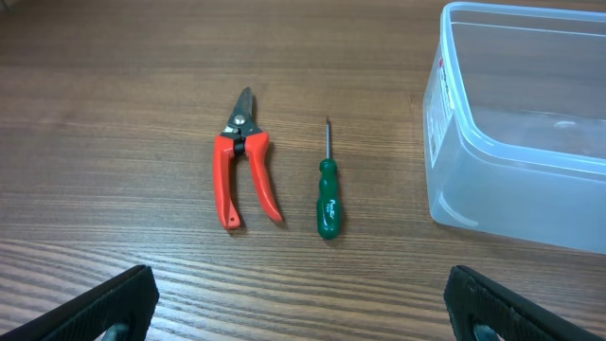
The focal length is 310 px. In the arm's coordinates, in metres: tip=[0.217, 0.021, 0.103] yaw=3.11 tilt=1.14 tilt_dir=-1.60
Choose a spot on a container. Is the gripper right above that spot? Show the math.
Container: at (514, 102)
Where the gripper would land: below the image
Error right in the image ≈ 0.221 m
Error up in the image ≈ 0.225 m
Image right, in the arm's axes = (cos(yaw), sin(yaw)) = (cos(3.11), sin(3.11)) = (-1.000, 0.032)
Image up, in the arm's axes = (-sin(yaw), cos(yaw)) = (-0.032, -1.000)
Move = error right · image right + error up · image up = 0.221 · (-1.000, 0.032) + 0.225 · (-0.032, -1.000) = (-0.228, -0.218) m
Target = tip + move = (0.217, 0.021) + (-0.228, -0.218) = (-0.011, -0.197) m
Length of the move = √((-0.228)² + (-0.218)²) = 0.315 m
Lined up (within 0.02 m)? 0.315 ≥ 0.02, so no
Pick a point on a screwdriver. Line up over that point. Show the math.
Screwdriver: at (329, 203)
Where the gripper would land: below the image
Error right in the image ≈ 0.020 m
Error up in the image ≈ 0.096 m
Image right, in the arm's axes = (cos(yaw), sin(yaw)) = (cos(3.11), sin(3.11)) = (-1.000, 0.032)
Image up, in the arm's axes = (-sin(yaw), cos(yaw)) = (-0.032, -1.000)
Move = error right · image right + error up · image up = 0.020 · (-1.000, 0.032) + 0.096 · (-0.032, -1.000) = (-0.023, -0.095) m
Target = tip + move = (0.217, 0.021) + (-0.023, -0.095) = (0.194, -0.074) m
Length of the move = √((-0.023)² + (-0.095)²) = 0.098 m
Already lined up (within 0.02 m)? 0.098 ≥ 0.02, so no
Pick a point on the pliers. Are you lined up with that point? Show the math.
Pliers: at (242, 138)
Where the gripper would land: below the image
Error right in the image ≈ -0.056 m
Error up in the image ≈ 0.170 m
Image right, in the arm's axes = (cos(yaw), sin(yaw)) = (cos(3.11), sin(3.11)) = (-1.000, 0.032)
Image up, in the arm's axes = (-sin(yaw), cos(yaw)) = (-0.032, -1.000)
Move = error right · image right + error up · image up = -0.056 · (-1.000, 0.032) + 0.170 · (-0.032, -1.000) = (0.051, -0.172) m
Target = tip + move = (0.217, 0.021) + (0.051, -0.172) = (0.268, -0.151) m
Length of the move = √(0.051² + (-0.172)²) = 0.179 m
Lined up (within 0.02 m)? 0.179 ≥ 0.02, so no
